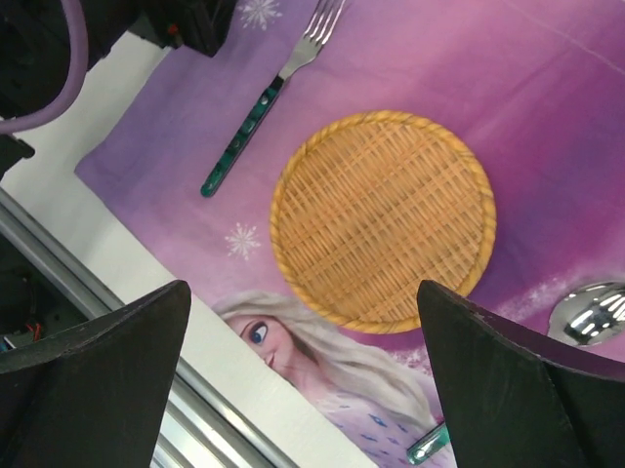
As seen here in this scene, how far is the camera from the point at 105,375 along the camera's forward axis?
0.09m

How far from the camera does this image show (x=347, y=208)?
1.063 feet

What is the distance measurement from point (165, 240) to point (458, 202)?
0.863 feet

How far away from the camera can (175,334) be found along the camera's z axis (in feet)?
0.44

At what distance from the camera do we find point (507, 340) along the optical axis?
0.09m

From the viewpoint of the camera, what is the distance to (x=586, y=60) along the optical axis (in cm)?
29.8

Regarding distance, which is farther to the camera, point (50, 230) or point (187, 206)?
point (50, 230)

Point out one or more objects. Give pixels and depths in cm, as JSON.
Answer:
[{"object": "narrow strip", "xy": [107, 244], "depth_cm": 37.9}, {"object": "spoon bowl", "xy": [591, 314], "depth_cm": 27.3}, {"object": "plate", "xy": [383, 219], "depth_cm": 31.9}, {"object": "fork", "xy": [269, 97], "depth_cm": 34.6}]

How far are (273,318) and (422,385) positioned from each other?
135 millimetres

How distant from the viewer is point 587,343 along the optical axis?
281 mm

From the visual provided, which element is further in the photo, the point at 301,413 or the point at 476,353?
the point at 301,413

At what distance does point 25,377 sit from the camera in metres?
0.06

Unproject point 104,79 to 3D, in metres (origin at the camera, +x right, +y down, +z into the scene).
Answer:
(-0.215, -0.164, 0.392)

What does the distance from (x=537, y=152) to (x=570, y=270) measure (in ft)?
0.31

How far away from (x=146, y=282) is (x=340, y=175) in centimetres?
21.1

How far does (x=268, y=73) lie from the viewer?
0.35m

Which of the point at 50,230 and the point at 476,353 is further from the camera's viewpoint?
the point at 50,230

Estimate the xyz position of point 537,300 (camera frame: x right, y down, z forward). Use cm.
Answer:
(17.5, 5.0, 29.5)
